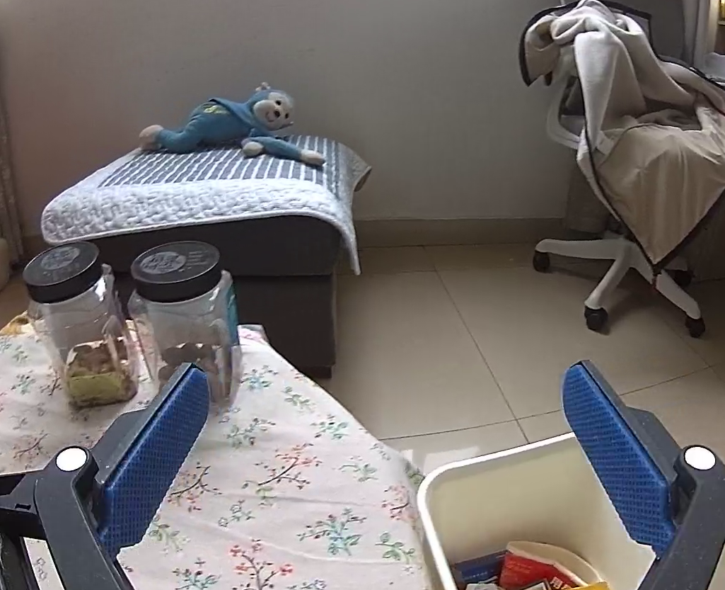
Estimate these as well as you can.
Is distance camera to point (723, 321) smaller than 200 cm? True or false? True
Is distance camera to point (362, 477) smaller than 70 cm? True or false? True
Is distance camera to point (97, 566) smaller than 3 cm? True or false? False
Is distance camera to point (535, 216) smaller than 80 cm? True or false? False
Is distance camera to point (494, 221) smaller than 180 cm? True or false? True
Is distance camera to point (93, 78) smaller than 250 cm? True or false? True
